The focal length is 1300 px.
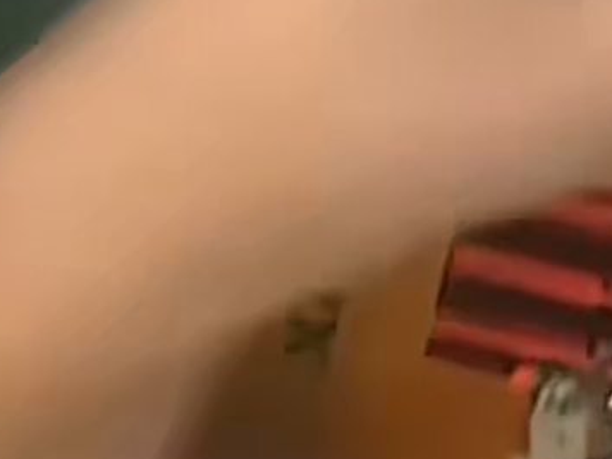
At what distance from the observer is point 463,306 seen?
300 mm

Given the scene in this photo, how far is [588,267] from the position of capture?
292 millimetres

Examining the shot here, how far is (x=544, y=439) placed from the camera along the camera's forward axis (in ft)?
0.940

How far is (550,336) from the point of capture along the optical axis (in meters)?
0.295

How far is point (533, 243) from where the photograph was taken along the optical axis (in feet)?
0.973

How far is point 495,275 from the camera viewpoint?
0.977 feet

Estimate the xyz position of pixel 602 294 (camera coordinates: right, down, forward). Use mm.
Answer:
(67, 15, 291)

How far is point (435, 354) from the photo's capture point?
11.91 inches

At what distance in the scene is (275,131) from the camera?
0.557ft

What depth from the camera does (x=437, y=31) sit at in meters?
0.157

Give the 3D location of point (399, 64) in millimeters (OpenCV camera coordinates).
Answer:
(11, -20, 160)
